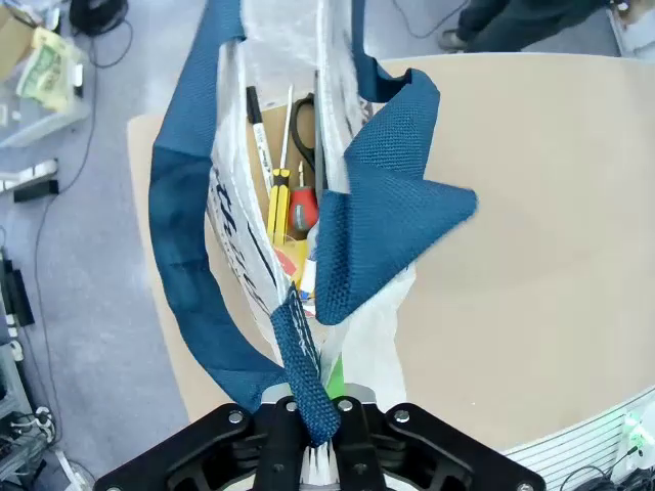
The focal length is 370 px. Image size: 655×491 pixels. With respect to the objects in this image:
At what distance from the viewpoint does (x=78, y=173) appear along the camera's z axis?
4.130ft

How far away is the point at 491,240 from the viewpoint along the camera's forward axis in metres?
0.460

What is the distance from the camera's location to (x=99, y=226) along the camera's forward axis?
130.5 centimetres

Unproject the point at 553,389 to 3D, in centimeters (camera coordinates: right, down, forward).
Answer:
(34.7, 19.6, 49.4)

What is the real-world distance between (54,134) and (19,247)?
564 millimetres

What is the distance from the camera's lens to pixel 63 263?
4.348 ft

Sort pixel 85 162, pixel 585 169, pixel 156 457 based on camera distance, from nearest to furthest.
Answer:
pixel 156 457 → pixel 585 169 → pixel 85 162

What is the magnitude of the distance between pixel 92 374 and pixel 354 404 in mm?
1776

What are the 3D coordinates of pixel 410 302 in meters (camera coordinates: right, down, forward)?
(0.099, 0.048, 0.471)

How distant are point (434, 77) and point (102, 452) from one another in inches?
81.53

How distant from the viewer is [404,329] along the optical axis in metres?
0.476

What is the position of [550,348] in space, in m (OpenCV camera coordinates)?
(0.324, 0.125, 0.483)

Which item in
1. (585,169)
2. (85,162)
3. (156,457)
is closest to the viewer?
(156,457)

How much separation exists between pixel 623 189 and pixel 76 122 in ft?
5.882

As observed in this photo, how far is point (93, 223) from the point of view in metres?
1.301

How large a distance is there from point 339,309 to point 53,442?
2234mm

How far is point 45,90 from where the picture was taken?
930 mm

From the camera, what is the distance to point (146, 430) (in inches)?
57.25

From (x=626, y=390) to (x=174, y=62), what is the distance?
5.518ft

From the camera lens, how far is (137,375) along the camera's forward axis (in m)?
1.409

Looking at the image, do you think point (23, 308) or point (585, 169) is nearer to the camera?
point (585, 169)

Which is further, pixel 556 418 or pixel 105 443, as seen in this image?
pixel 105 443

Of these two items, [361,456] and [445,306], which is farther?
[445,306]
